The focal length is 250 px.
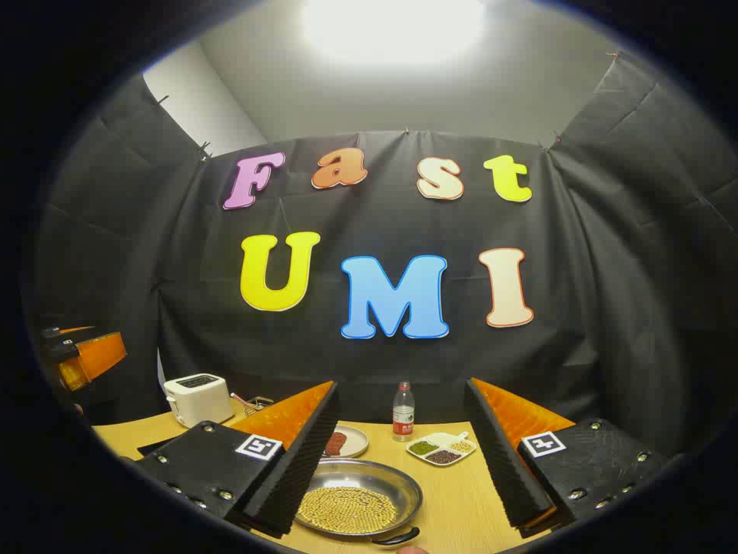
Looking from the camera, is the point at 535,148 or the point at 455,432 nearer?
the point at 455,432

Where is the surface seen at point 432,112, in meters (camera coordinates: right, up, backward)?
(0.597, 1.974, -1.996)

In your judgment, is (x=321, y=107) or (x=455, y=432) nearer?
(x=455, y=432)

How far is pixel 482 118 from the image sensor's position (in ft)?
6.076

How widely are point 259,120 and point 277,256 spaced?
9.281ft

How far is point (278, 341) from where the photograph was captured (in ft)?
2.608

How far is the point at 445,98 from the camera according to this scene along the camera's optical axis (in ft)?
5.737

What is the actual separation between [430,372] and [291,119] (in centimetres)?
325.0

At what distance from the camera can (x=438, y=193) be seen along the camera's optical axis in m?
0.858

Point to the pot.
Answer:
(354, 504)

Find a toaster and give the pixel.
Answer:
(197, 398)

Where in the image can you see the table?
[458, 500]

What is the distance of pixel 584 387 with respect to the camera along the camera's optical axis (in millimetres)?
529

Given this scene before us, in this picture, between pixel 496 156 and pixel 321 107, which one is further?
pixel 321 107

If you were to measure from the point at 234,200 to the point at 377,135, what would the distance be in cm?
73.4

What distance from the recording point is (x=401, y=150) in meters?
0.940

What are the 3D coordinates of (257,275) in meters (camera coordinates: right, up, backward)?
(-0.419, 0.007, -0.858)

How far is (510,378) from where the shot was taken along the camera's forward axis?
2.108 ft

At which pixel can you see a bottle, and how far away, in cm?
[403,412], 57.9 cm

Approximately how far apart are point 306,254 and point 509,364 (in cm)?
81.0

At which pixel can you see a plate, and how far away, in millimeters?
(349,442), 548 millimeters

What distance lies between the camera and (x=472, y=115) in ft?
6.132

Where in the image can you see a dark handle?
[397,538]
